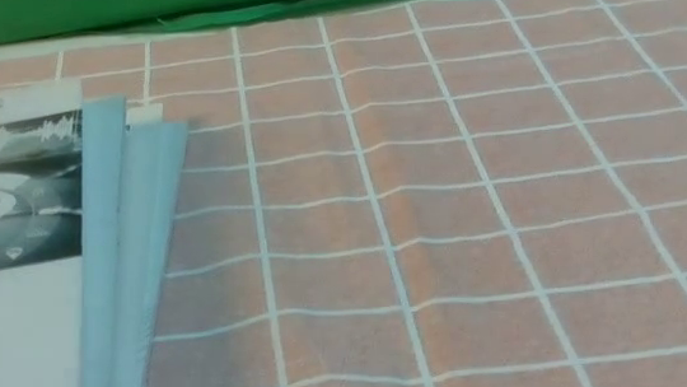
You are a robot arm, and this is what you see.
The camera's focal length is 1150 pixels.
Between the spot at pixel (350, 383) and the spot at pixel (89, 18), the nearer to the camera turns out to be the spot at pixel (350, 383).
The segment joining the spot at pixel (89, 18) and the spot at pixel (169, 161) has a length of 15.3 cm.
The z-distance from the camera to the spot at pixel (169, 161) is 43.9 cm.
